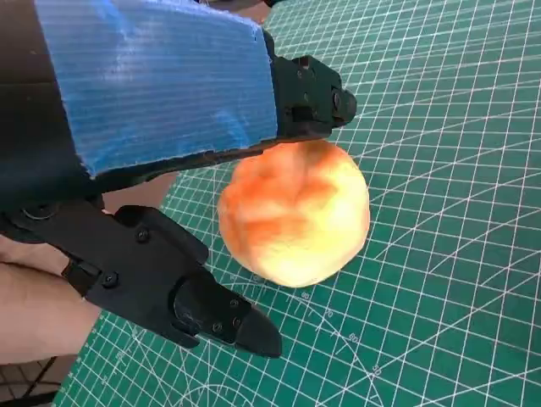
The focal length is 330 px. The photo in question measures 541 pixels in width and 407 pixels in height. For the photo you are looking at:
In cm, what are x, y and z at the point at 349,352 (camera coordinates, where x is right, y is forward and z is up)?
(3.5, 14.5, -6.6)

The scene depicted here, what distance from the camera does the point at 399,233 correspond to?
0.16 metres

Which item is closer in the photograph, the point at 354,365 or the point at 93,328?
the point at 354,365

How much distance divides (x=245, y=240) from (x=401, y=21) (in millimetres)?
198

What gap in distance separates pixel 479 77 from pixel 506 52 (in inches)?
0.80

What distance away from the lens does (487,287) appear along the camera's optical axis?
0.437 feet

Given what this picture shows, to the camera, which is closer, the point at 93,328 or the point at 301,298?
the point at 301,298

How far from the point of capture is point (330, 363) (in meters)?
0.15

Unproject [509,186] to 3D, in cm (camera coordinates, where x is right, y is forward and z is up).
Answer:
(10.7, 14.8, 0.8)

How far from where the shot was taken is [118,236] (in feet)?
0.26

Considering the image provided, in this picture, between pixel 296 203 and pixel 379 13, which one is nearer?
pixel 296 203

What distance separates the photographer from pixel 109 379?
0.657 feet

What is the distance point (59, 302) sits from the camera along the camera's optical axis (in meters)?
0.64

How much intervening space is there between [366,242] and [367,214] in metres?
0.02

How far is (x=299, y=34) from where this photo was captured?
0.29m

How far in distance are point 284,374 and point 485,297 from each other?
93mm

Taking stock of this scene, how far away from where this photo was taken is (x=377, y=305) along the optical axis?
150 millimetres

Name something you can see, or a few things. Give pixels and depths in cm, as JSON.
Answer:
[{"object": "round bun", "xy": [294, 212], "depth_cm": 14.3}]
